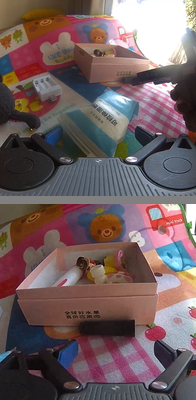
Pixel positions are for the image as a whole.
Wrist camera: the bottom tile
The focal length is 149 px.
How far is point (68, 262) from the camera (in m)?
0.345
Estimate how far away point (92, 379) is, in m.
0.148
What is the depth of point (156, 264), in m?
0.369
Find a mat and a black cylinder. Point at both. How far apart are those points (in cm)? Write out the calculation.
Mat: at (183, 315), depth: about 22.3 cm
Black cylinder: at (107, 328), depth: about 19.3 cm
Gap across the image: about 12.1 cm
Depth gap = 22.3 - 19.3 = 3.0 cm
Straight-line distance = sqrt(gap across the image^2 + depth gap^2) = sqrt(12.1^2 + 3.0^2) = 12.5 cm
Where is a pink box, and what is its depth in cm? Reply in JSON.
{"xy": [91, 309], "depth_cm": 19.1}
